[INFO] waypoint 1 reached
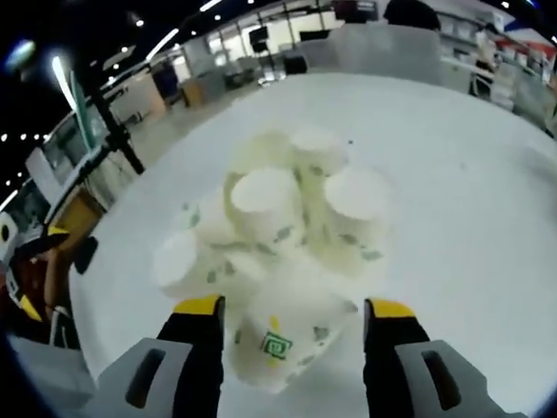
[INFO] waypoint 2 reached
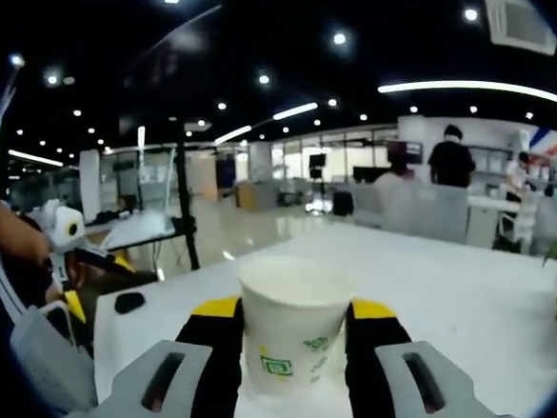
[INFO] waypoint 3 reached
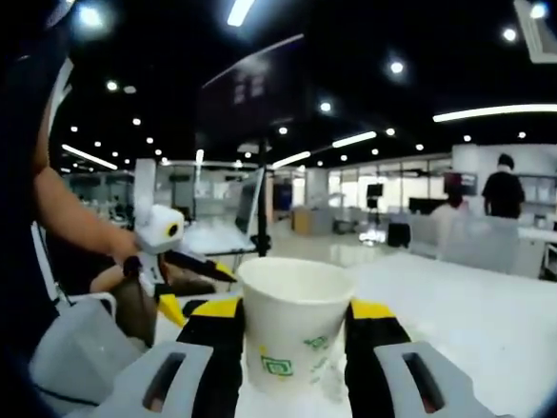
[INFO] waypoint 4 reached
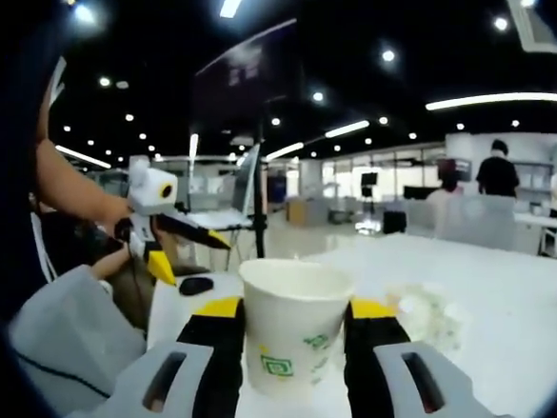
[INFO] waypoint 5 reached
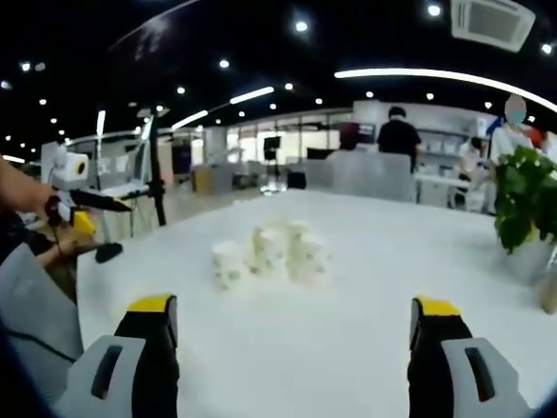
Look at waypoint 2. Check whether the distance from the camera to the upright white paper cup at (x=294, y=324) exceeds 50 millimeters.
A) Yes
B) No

A

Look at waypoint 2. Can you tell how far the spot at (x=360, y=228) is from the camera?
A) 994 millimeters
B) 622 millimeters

A

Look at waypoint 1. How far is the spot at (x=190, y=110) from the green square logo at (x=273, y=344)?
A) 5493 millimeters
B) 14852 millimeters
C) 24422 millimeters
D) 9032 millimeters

A

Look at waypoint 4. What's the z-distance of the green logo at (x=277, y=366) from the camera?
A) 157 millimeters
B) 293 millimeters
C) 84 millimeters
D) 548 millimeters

C

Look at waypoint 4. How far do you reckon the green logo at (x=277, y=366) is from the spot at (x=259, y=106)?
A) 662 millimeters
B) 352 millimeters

A

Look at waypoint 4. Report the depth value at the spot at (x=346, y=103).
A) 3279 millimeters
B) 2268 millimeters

A

